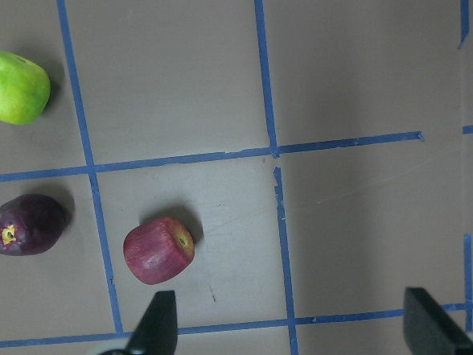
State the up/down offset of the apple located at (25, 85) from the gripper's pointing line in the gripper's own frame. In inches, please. Shift 4.5 inches up to line up.
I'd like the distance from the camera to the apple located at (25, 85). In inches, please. Roughly 16.3 inches from the viewpoint.
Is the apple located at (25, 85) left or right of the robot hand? Left, that's it.
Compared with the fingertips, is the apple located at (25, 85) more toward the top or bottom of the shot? The apple located at (25, 85) is nearer the top of the shot than the fingertips.
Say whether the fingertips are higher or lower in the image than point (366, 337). The fingertips are higher in the image.
